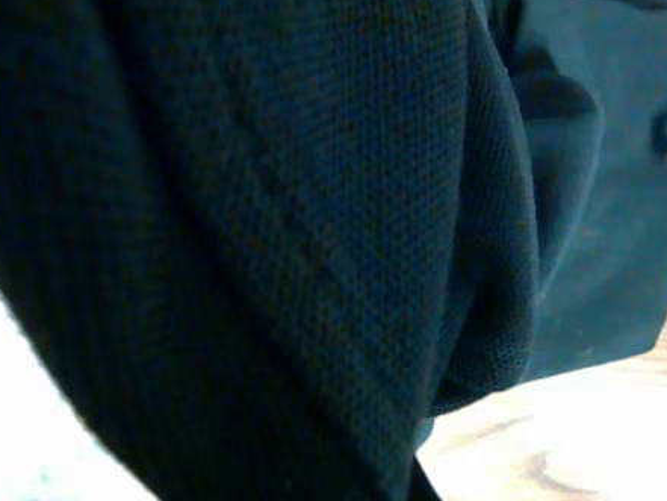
Which is farther from the spot the photo was taken from, pixel (244, 265) or pixel (443, 468)?
=> pixel (443, 468)
Guess how far pixel (145, 377) is from the lens. Give it in centimetres. Roughly is fine. Leave out the unit.
=> 6
Distance of pixel (257, 94) from camera < 3 centimetres? Reply YES or NO.
=> NO
Where along the depth axis is the raised black fabric located at (288, 209), counting from the camera in centimetres? Roughly is fine. Leave out the unit.
=> 7
How far away from the viewer does pixel (164, 162) sit in centimetres? Roughly is fine. Leave out the unit.
=> 6
How far would I have to move to get from the raised black fabric located at (288, 209) to pixel (31, 236) in a straight line in centimetres? Roughly is fine. Leave out the unit.
=> 3
i need the depth for pixel (31, 236)
Give it in centimetres. Roughly is fine. Leave out the unit.
=> 6
